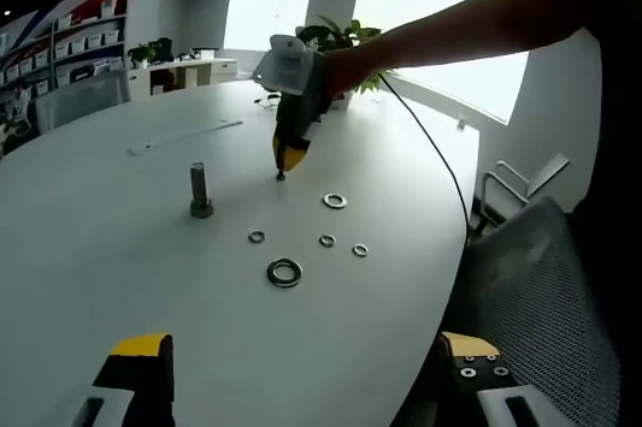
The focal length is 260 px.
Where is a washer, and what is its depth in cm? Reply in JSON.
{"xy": [281, 264], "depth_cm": 26.7}
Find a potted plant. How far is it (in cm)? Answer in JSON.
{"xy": [324, 36], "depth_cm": 71.7}
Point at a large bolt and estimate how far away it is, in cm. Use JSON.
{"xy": [201, 207], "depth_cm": 30.4}
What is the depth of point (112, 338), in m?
0.17
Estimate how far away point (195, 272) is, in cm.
24.3
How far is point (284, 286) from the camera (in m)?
0.24
